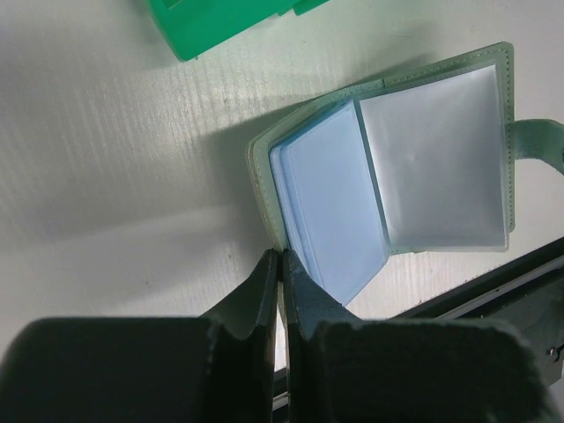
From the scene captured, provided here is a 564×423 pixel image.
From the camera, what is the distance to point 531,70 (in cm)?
22.2

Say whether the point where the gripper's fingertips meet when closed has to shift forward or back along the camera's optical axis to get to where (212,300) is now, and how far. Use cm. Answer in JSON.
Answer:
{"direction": "forward", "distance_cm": 3.0}

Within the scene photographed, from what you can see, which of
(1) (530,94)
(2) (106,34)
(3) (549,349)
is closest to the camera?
(2) (106,34)

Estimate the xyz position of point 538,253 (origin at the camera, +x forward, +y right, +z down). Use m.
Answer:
(0.288, 0.223, 0.029)

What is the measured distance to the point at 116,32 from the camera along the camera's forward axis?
13.1cm

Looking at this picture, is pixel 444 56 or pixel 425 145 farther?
pixel 444 56

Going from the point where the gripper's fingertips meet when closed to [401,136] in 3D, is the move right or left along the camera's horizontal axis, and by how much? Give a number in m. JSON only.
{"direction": "right", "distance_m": 0.062}

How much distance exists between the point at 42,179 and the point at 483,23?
24.1 cm

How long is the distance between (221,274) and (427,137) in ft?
0.397

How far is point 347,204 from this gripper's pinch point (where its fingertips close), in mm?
45

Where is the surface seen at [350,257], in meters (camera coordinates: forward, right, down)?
(0.169, 0.036, 0.019)

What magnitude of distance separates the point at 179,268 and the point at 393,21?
16.4 cm

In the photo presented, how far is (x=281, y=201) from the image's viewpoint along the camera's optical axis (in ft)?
0.457

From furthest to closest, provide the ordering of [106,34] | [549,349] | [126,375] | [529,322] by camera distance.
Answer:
[549,349]
[529,322]
[106,34]
[126,375]

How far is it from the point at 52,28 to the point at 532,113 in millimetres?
280

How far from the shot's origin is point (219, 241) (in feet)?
0.565

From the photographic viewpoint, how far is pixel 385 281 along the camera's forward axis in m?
0.224

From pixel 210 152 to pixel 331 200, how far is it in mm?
59

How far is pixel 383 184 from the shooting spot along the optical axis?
0.178 meters

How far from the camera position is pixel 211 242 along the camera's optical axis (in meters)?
0.170

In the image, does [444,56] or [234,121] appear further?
[444,56]

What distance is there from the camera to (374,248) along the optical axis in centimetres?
18.1

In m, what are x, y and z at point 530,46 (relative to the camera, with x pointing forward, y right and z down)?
(0.215, 0.162, -0.110)

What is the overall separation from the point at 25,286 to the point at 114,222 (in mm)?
44

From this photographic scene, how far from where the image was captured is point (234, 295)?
94mm

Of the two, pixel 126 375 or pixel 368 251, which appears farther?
pixel 368 251

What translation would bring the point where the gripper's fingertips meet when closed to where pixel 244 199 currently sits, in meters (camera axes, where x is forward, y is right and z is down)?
(0.021, -0.014, -0.026)
